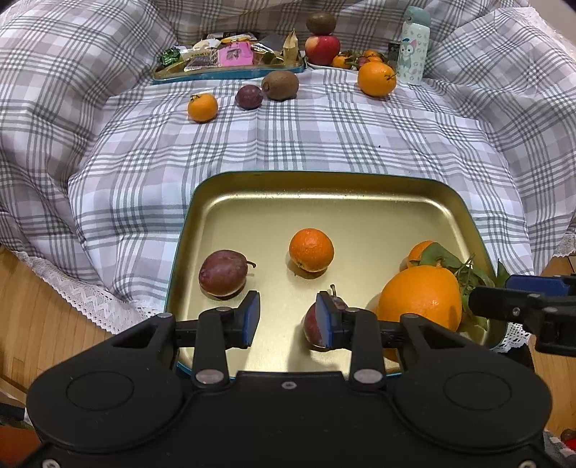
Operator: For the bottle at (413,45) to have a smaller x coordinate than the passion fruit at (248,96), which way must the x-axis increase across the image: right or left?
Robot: left
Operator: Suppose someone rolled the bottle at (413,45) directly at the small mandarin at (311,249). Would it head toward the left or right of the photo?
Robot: left
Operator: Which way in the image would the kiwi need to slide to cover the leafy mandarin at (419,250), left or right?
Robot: right
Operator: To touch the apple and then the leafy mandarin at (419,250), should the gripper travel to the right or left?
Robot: right
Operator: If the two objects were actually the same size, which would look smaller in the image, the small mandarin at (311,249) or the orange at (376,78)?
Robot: the orange
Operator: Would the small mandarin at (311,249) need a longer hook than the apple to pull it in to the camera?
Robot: no
